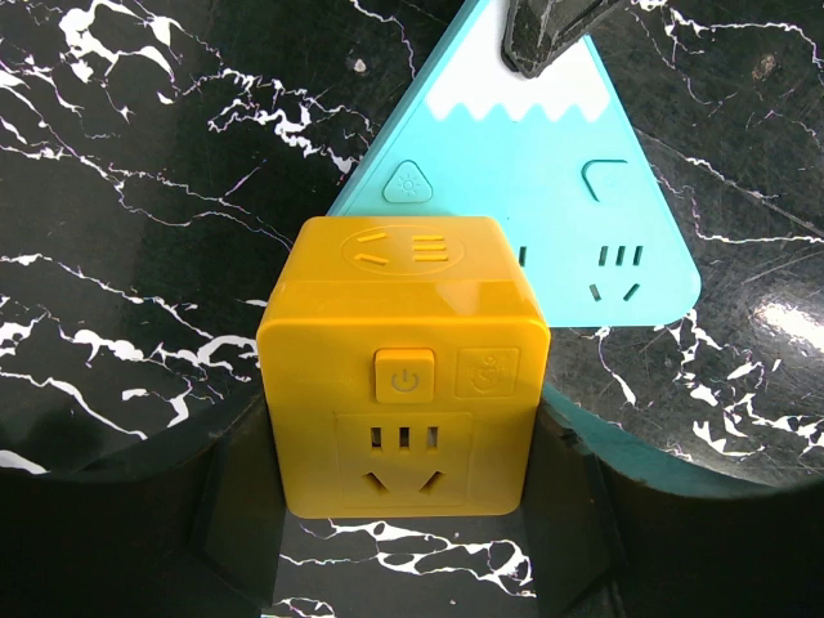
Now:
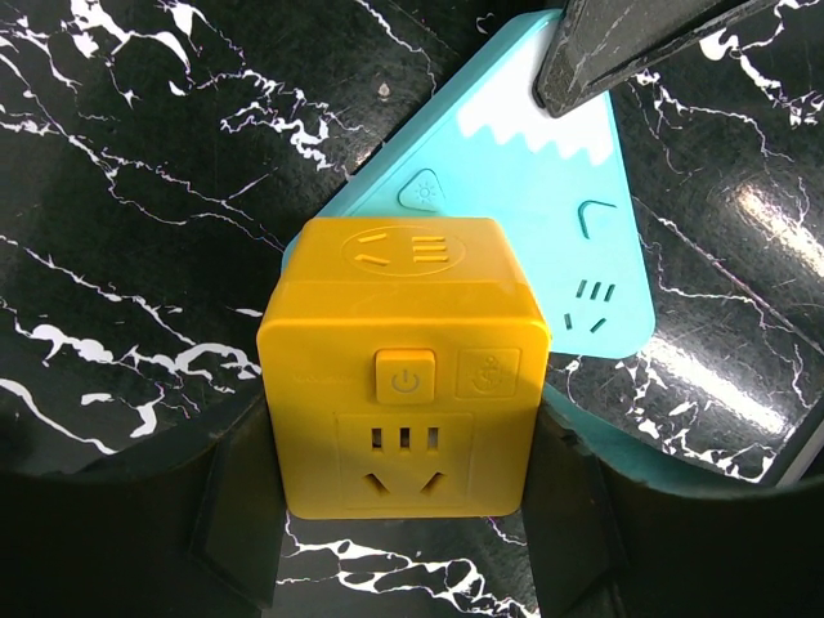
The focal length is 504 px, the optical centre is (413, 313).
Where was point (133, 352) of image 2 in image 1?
[159, 349]
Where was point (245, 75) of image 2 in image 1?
[224, 74]
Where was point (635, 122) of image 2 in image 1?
[644, 55]
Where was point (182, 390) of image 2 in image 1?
[207, 382]
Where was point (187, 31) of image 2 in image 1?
[166, 42]
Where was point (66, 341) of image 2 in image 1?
[102, 343]
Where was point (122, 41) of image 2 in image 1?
[113, 62]
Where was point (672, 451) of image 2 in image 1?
[736, 419]
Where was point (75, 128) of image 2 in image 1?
[84, 148]
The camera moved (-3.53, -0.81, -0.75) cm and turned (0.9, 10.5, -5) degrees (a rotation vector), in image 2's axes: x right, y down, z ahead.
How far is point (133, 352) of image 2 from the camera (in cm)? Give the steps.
Match in image 1: (159, 349)
Lens distortion: small
Without the rotation = (159, 349) rotated by (-0.9, -10.5, 5) degrees = (27, 332)
Shift in x = 27 - 133 = -106 px
Pixels from centre = 27 - 413 = -386 px
Depth = (focal length * move right - pixels from centre * move ahead) / shift = (504 * (-3.53) - (-386) * (-0.75)) / (-106) = (-1779.12 - 289.5) / (-106) = -2068.62 / (-106) = 19.5 cm
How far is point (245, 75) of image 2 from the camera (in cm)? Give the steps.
Match in image 1: (224, 74)
Lens distortion: small
Without the rotation = (224, 74) rotated by (-0.9, -10.5, 5) degrees = (136, 42)
Shift in x = 136 - 245 = -109 px
Pixels from centre = 136 - 413 = -277 px
Depth = (focal length * move right - pixels from centre * move ahead) / shift = (504 * (-3.53) - (-277) * (-0.75)) / (-109) = (-1779.12 - 207.75) / (-109) = -1986.87 / (-109) = 18.2 cm
